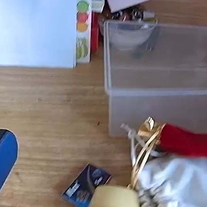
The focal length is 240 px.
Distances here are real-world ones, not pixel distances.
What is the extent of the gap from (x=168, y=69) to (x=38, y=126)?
0.23 meters

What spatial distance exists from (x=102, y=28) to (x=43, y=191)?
274 mm

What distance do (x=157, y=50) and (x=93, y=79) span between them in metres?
0.12

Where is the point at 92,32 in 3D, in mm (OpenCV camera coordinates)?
(-18, -110, 361)

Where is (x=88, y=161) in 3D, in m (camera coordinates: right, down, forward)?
(-0.016, 0.062, 0.250)

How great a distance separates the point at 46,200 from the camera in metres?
0.21

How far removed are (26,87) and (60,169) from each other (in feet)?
0.47

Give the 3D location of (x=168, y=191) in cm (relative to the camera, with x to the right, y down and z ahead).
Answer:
(5.4, 7.8, 19.4)

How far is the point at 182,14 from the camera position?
452mm

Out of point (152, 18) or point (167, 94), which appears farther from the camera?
point (152, 18)

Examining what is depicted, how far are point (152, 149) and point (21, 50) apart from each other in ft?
0.83

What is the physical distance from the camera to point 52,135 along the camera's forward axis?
0.897ft

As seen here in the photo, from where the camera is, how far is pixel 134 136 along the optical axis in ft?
0.75

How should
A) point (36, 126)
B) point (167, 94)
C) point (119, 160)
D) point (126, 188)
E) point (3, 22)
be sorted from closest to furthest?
1. point (126, 188)
2. point (167, 94)
3. point (119, 160)
4. point (36, 126)
5. point (3, 22)

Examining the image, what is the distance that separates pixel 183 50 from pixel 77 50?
17.2cm

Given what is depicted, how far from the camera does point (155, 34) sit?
13.90 inches

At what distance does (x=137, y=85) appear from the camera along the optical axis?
345 mm

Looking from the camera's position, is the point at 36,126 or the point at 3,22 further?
the point at 3,22

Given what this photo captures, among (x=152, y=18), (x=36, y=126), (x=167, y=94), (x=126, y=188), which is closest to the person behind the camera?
(x=126, y=188)

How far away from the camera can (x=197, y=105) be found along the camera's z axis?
0.24m

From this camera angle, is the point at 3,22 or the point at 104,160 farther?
the point at 3,22

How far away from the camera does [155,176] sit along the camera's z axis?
203 mm

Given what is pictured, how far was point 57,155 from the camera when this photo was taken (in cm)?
25.3
